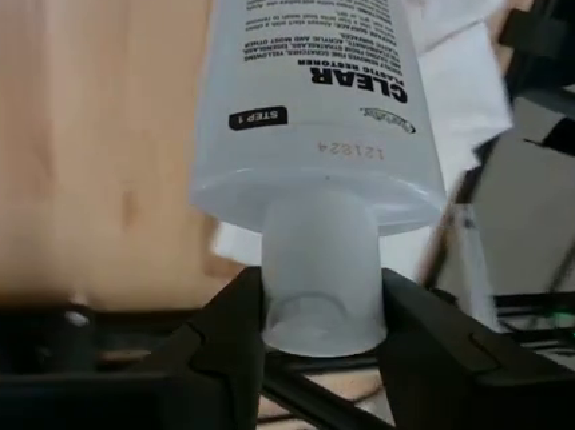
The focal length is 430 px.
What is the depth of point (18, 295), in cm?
31.2
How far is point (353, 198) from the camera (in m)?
0.10
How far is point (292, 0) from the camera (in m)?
0.12
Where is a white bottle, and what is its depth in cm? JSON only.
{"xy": [316, 167], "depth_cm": 9.3}
